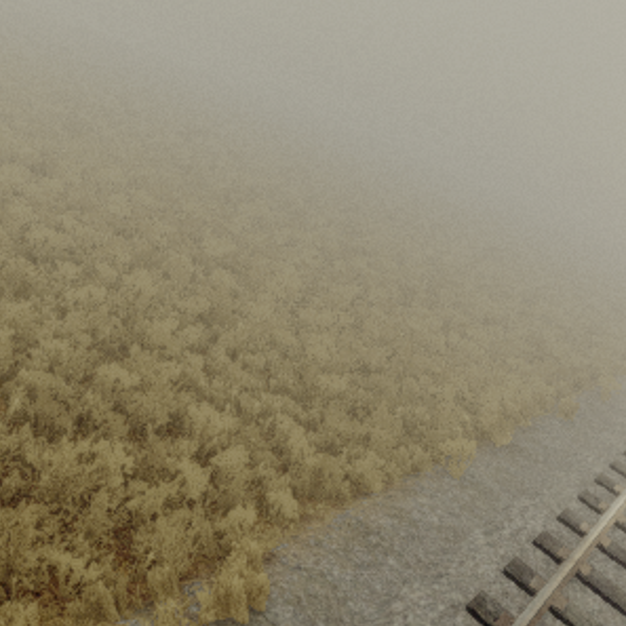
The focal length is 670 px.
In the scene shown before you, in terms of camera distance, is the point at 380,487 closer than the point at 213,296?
Yes

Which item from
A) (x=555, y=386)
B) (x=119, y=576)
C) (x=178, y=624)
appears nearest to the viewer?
(x=178, y=624)

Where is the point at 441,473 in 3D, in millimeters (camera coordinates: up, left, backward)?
(-2226, -1868, -10727)

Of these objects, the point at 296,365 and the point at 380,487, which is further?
the point at 296,365

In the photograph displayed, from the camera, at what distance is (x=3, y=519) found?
613 centimetres

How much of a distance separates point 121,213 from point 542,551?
1083cm

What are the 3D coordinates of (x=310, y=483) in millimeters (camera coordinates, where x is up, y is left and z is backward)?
(-2093, 50, -9344)

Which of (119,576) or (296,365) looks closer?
(119,576)

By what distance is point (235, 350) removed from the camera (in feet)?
39.3

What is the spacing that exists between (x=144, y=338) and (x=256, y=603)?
16.8 ft

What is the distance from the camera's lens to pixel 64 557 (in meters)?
6.35

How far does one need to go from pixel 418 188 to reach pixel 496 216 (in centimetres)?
746

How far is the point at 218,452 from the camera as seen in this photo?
8993mm

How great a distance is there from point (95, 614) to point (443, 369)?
8.95 metres

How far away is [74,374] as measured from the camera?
9.23 m

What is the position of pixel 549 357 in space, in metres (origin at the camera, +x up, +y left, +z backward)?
(-1.00, -6.35, -19.20)

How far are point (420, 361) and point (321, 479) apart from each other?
224 inches

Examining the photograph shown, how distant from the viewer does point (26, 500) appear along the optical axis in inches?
289

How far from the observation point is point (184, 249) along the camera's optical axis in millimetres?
14841

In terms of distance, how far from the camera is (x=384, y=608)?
7428 millimetres

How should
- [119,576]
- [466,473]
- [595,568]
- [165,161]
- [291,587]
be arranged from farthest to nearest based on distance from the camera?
[165,161] > [466,473] > [595,568] > [291,587] > [119,576]
